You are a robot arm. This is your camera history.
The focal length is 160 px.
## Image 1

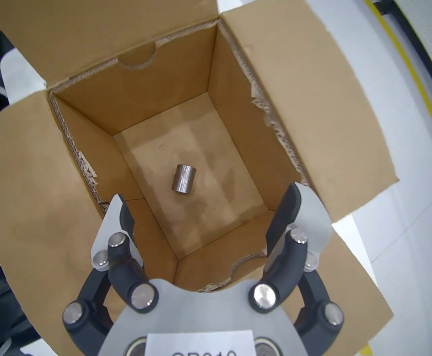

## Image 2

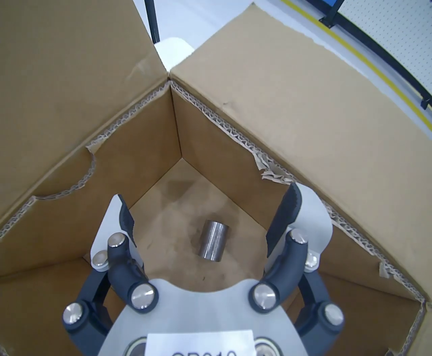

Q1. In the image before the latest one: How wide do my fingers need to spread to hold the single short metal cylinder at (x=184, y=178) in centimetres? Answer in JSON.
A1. {"estimate_cm": 3.7}

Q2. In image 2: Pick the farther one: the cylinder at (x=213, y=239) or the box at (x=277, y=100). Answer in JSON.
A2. {"estimate": "cylinder"}

